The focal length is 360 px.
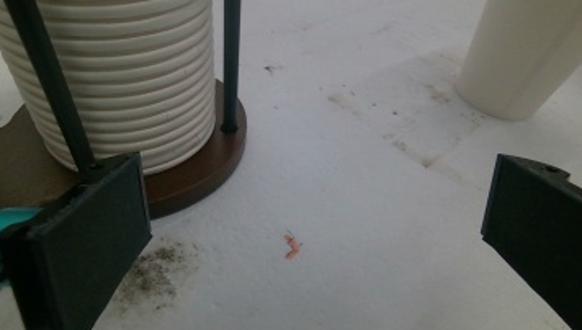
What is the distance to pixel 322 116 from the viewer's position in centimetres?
20.4

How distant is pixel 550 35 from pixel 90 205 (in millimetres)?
225

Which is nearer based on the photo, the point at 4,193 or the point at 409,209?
the point at 4,193

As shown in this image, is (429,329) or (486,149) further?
(486,149)

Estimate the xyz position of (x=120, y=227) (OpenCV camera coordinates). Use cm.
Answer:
(-3.7, 1.4, 7.6)

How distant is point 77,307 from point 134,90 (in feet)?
0.25

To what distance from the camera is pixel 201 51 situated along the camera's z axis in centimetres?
12.9

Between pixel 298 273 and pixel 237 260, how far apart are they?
2.3 centimetres

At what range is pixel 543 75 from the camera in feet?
0.67

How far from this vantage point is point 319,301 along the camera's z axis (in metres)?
0.12

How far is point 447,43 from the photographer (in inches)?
12.15

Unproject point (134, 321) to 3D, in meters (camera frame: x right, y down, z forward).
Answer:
(-0.049, 0.049, 0.111)

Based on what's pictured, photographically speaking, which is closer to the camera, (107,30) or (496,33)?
(107,30)

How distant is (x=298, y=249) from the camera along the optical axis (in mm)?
139

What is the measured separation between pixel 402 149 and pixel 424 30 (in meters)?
0.18

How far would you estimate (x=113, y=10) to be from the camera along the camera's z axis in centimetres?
9.8

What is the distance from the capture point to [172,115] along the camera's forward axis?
13.1 centimetres
